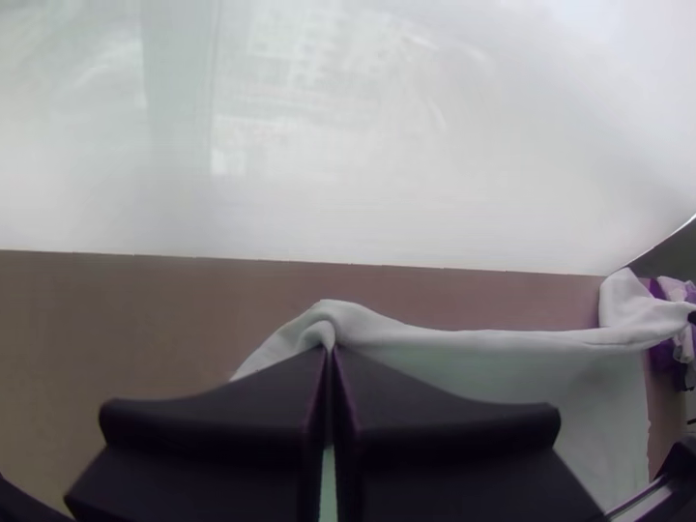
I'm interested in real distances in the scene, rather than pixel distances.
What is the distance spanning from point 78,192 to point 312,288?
381mm

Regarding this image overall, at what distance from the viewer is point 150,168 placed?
14.27 inches

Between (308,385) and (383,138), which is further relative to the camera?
(383,138)

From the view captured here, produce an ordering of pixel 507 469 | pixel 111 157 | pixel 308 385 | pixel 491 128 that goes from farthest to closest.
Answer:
pixel 491 128, pixel 111 157, pixel 308 385, pixel 507 469

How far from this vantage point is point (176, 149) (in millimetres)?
355

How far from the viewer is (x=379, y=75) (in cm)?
33.9

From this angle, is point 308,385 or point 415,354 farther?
point 415,354

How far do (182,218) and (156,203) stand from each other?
0.047 meters

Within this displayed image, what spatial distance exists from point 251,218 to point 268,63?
23.7cm

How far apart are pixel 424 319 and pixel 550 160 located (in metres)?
0.423

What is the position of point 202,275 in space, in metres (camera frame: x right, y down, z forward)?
(-0.105, 0.011, 0.225)

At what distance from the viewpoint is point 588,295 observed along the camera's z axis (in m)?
0.379

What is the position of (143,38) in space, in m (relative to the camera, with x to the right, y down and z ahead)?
(-0.197, -0.224, 0.228)

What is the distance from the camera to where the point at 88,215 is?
0.380m

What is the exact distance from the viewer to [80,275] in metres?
0.190

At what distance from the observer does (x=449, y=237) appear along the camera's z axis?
58.0 centimetres

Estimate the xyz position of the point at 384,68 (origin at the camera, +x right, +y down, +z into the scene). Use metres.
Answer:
(0.044, -0.218, 0.332)

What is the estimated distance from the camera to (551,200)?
55.4cm

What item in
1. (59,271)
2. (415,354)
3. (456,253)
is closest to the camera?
(415,354)

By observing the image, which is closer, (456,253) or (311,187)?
(311,187)

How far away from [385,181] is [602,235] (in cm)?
62.8

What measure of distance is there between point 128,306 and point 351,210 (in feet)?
1.187

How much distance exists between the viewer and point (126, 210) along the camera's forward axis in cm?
39.7
